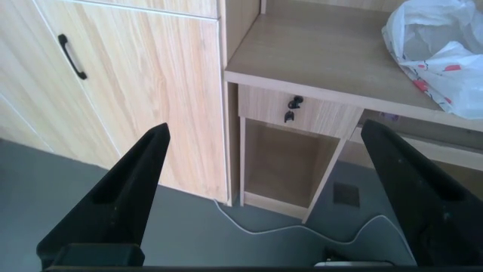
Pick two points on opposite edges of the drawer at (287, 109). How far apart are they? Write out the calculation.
Real span ≈ 28.3 cm
Opposite edges: (239, 99), (356, 124)
Span in pixels = sqrt((356 - 239)^2 + (124 - 99)^2) = 120 px
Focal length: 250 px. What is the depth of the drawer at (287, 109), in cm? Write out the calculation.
Depth = focal length * real span / span in pixels = 250 * 28.3 / 120 = 59.0 cm
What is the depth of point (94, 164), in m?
1.20
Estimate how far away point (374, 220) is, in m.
1.02
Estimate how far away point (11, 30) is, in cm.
65.7
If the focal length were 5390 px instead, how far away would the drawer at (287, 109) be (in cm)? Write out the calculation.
Depth = focal length * real span / span in pixels = 5390 * 28.3 / 120 = 1271.1 cm
